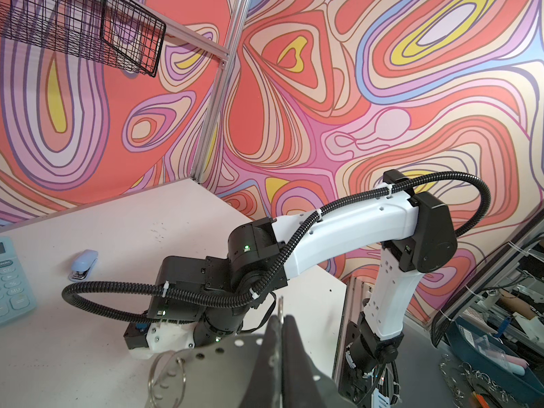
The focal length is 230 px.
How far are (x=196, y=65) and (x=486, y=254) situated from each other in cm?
102.6

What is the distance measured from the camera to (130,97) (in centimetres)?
60.3

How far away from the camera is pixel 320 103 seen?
0.715 meters

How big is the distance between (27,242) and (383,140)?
885mm

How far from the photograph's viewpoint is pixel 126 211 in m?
0.655

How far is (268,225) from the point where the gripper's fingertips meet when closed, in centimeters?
21.7

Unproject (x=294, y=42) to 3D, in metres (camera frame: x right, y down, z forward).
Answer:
(0.072, -0.469, 0.700)

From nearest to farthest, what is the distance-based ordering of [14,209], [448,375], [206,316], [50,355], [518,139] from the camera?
[206,316]
[50,355]
[14,209]
[518,139]
[448,375]

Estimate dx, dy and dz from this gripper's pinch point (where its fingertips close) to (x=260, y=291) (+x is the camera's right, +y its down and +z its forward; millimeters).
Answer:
(-16, 45, 169)

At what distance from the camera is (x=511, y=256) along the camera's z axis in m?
0.600

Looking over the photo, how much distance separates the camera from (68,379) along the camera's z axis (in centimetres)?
34.4

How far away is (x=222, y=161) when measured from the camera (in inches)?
36.80

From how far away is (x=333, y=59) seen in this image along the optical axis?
2.184 ft

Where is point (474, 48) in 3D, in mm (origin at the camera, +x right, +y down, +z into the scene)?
(496, -355, 534)

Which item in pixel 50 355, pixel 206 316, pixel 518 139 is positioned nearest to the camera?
pixel 206 316

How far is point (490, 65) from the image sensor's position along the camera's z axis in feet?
1.745

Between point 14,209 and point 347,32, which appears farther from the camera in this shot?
point 347,32

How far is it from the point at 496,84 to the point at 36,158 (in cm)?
106.3

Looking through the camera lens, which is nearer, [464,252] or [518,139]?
[518,139]

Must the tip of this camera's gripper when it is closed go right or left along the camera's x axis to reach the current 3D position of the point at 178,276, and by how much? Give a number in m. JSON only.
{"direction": "left", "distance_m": 0.113}

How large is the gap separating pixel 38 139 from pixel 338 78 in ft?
2.430

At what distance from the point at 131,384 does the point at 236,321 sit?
0.211 m

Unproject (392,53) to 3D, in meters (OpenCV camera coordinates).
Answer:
(0.327, -0.382, 0.603)

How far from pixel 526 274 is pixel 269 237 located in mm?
769

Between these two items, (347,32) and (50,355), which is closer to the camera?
(50,355)

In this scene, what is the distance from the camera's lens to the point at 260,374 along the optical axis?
0.066 m

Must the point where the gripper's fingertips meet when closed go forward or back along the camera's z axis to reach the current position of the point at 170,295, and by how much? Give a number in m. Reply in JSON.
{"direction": "forward", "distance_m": 0.171}
